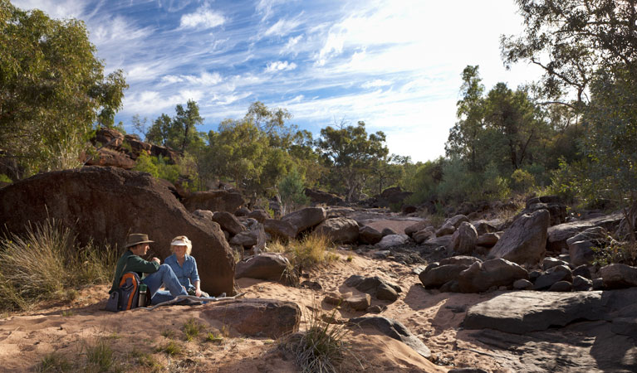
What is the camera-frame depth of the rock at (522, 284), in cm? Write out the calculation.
Edge pixels: (512, 284), (533, 284)
True size across the line of sight ~ 39.0 cm
Apparent size = 533 - 512 = 21 px
Focal length ~ 370 px
Depth = focal length * true size / apparent size = 370 * 39.0 / 21 = 687.1 cm
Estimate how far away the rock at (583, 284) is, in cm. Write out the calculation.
Edge pixels: (572, 284), (593, 284)
True size across the line of sight ~ 36.8 cm
Apparent size = 593 - 572 = 21 px
Depth = focal length * true size / apparent size = 370 * 36.8 / 21 = 648.4 cm
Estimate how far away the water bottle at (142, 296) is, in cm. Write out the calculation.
Edge pixels: (143, 283), (141, 307)
True size across the line of sight ~ 32.0 cm
Apparent size = sqrt((143 - 141)**2 + (307 - 283)**2) = 24 px
Depth = focal length * true size / apparent size = 370 * 32.0 / 24 = 493.3 cm
